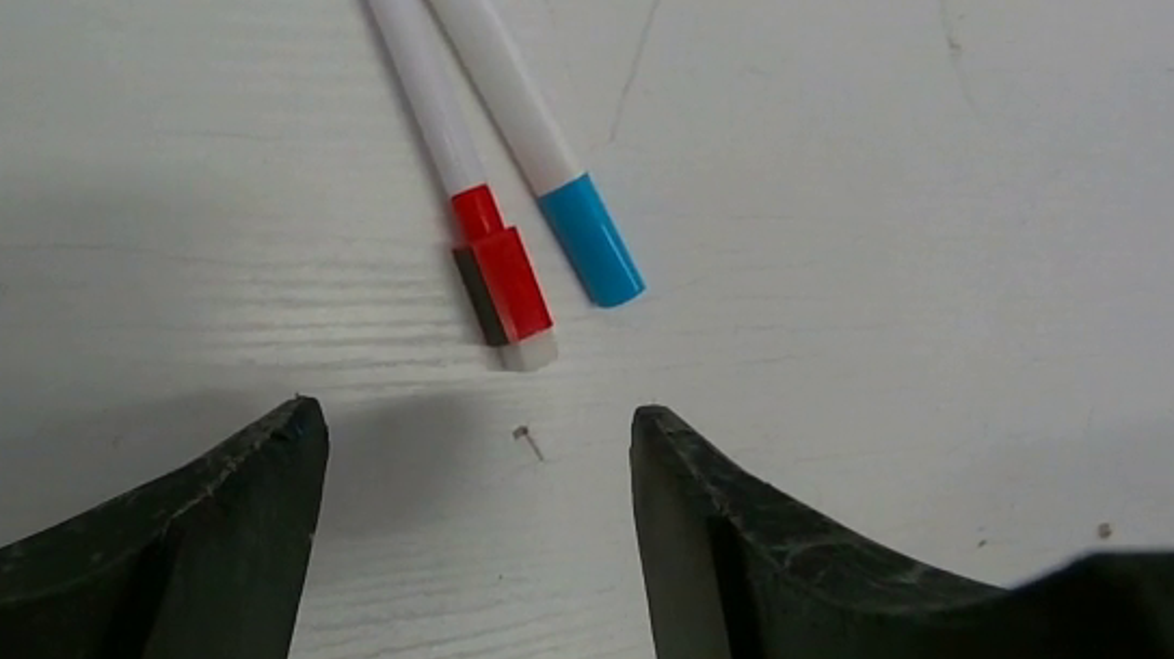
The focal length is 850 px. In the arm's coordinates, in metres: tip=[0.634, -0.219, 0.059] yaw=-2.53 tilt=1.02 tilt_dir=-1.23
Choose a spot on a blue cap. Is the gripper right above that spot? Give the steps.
Blue cap: pixel (576, 212)
Going straight down, the gripper lands at: (410, 417)
Error right in the picture ≈ 0.034 m
Error up in the picture ≈ 0.046 m
Picture right, in the arm's axes = (cos(yaw), sin(yaw)) = (cos(-2.53), sin(-2.53)) = (-0.819, -0.574)
Picture up, in the arm's axes = (-sin(yaw), cos(yaw)) = (0.574, -0.819)
Move = error right × picture right + error up × picture up = 0.034 × (-0.819, -0.574) + 0.046 × (0.574, -0.819) = (-0.001, -0.057) m
New position = tip + move = (0.634, -0.219) + (-0.001, -0.057) = (0.633, -0.276) m
Distance to move = √((-0.001)² + (-0.057)²) = 0.057 m
Lined up (within 0.02 m)? 0.057 ≥ 0.02, so no
